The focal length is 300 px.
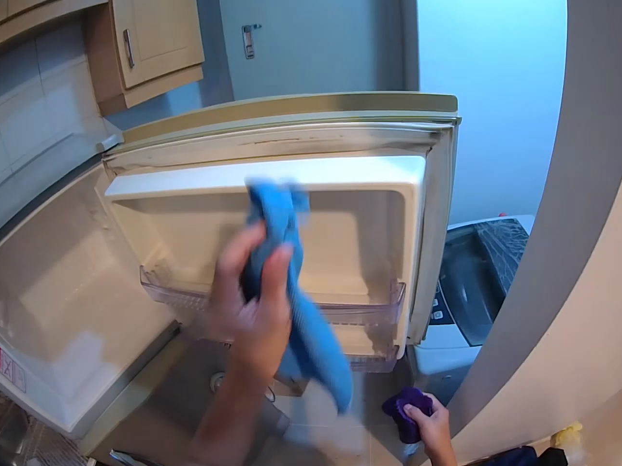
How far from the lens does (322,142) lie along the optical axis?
31.2 cm

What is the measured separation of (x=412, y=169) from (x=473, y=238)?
69.7 centimetres

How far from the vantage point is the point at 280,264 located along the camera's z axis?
8.39 inches

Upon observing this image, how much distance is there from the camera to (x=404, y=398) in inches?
17.34

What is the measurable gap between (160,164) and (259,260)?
0.857ft

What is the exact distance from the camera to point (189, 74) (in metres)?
0.76

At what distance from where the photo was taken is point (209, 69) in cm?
106.5

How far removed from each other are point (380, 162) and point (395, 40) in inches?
38.47

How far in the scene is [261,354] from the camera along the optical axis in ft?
0.75

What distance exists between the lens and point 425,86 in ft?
2.48

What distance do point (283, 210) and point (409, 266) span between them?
0.609 feet

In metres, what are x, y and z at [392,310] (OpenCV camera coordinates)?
(0.102, 0.099, 0.359)

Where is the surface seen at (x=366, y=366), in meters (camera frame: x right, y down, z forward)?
(0.092, 0.239, 0.483)

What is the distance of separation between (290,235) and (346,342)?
0.38 metres

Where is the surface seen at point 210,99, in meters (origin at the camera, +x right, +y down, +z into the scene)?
(-0.450, -0.563, 1.138)

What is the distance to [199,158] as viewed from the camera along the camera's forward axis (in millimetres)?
353

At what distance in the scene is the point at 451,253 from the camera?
0.84 meters

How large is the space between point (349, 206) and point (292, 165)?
0.10m
